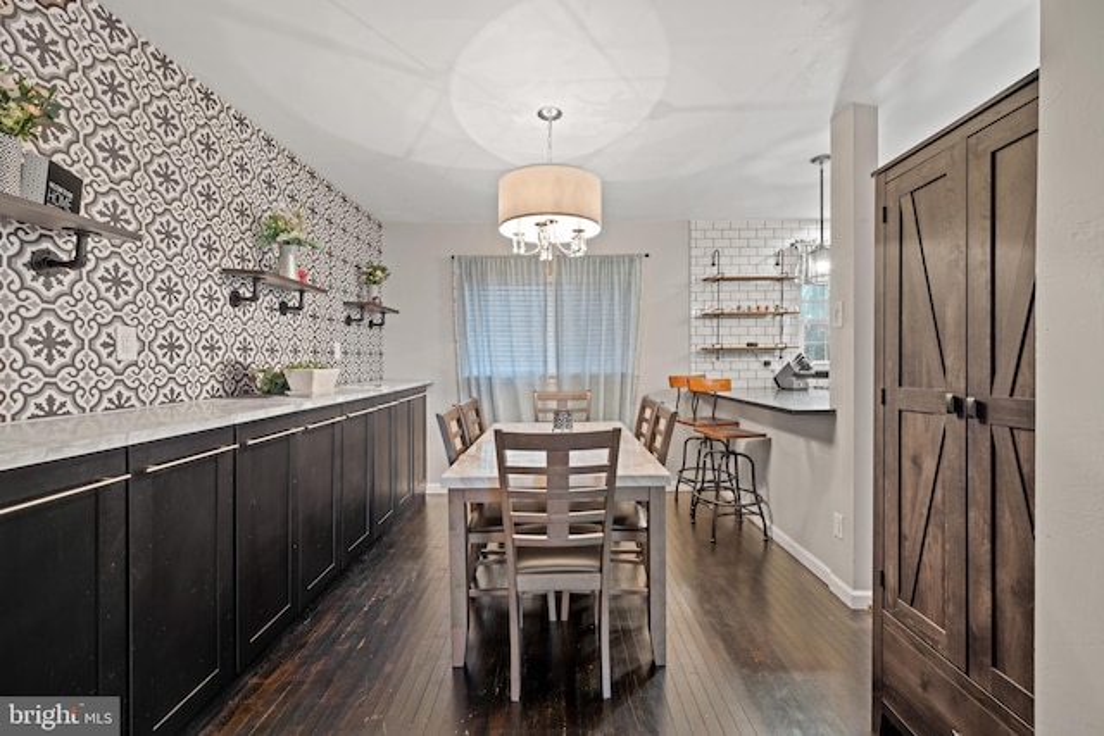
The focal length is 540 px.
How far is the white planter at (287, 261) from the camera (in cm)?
300.6
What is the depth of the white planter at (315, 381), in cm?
280.5
